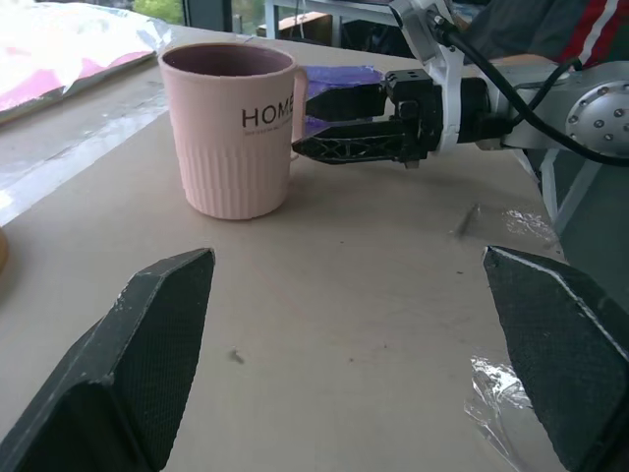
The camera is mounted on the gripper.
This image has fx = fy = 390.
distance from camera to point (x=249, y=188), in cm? ~25.6cm.
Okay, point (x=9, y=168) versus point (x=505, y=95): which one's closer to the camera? Point (x=505, y=95).
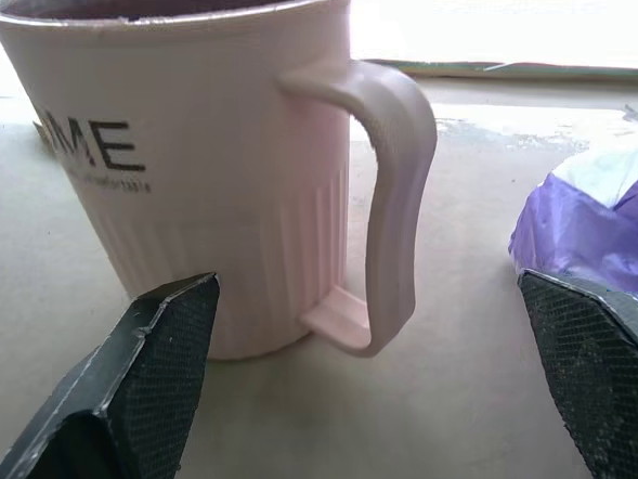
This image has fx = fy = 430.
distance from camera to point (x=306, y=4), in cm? ~8.1cm.
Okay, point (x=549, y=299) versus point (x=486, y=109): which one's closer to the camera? Point (x=549, y=299).
